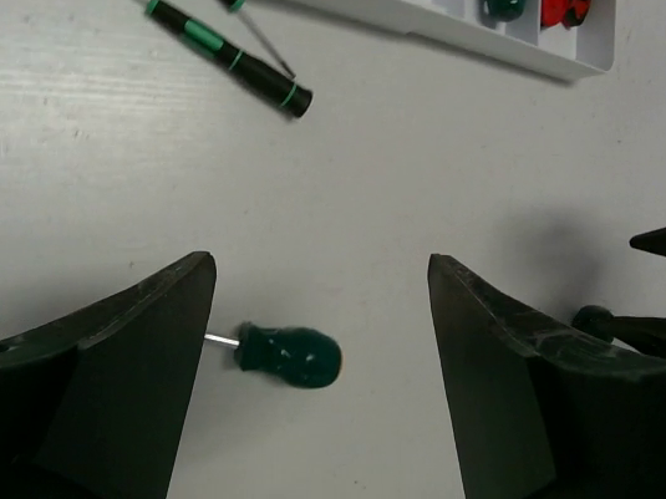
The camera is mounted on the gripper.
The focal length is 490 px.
Only counting the approach direction, the tray @ [408, 9] is forward of the fingertip plane by 201 millimetres.
The forward distance from the fingertips along the gripper's pointing direction to the stubby screwdriver @ [290, 356] is 25 millimetres.
I need to move sideways to line up with the stubby screwdriver @ [290, 356], and the move is 20 millimetres left.
To line up with the tray @ [408, 9], the gripper must shift right.
